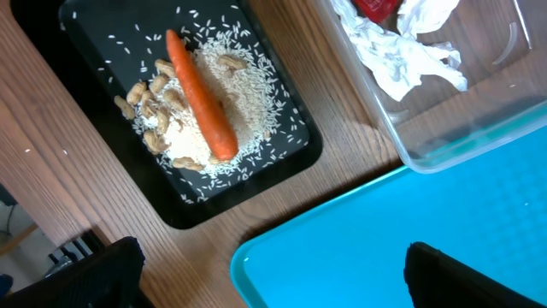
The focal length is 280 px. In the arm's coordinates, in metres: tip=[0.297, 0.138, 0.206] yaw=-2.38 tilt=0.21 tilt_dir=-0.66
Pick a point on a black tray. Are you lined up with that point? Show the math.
Black tray: pixel (74, 45)
Going straight down, the gripper lands at: (279, 137)
Error right in the picture ≈ -0.211 m
Error up in the picture ≈ 0.093 m
Picture right, in the arm's axes = (cos(yaw), sin(yaw)) = (cos(-2.38), sin(-2.38)) = (-0.724, -0.690)
Picture up, in the arm's axes = (-sin(yaw), cos(yaw)) = (0.690, -0.724)
Move = error right × picture right + error up × picture up = -0.211 × (-0.724, -0.690) + 0.093 × (0.690, -0.724) = (0.217, 0.078) m
Goal = tip + move = (0.297, 0.138) + (0.217, 0.078) = (0.514, 0.216) m
Length of the move = √(0.217² + 0.078²) = 0.231 m
Lined up (within 0.02 m)? 0.231 ≥ 0.02, so no
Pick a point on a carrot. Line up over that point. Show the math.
Carrot: pixel (215, 127)
Going straight down, the gripper lands at: (279, 137)
Error right in the picture ≈ -0.060 m
Error up in the picture ≈ 0.015 m
Picture right, in the arm's axes = (cos(yaw), sin(yaw)) = (cos(-2.38), sin(-2.38)) = (-0.724, -0.690)
Picture up, in the arm's axes = (-sin(yaw), cos(yaw)) = (0.690, -0.724)
Move = error right × picture right + error up × picture up = -0.060 × (-0.724, -0.690) + 0.015 × (0.690, -0.724) = (0.054, 0.031) m
Goal = tip + move = (0.297, 0.138) + (0.054, 0.031) = (0.351, 0.169) m
Length of the move = √(0.054² + 0.031²) = 0.062 m
Lined up before moving (within 0.02 m)? 0.062 ≥ 0.02, so no
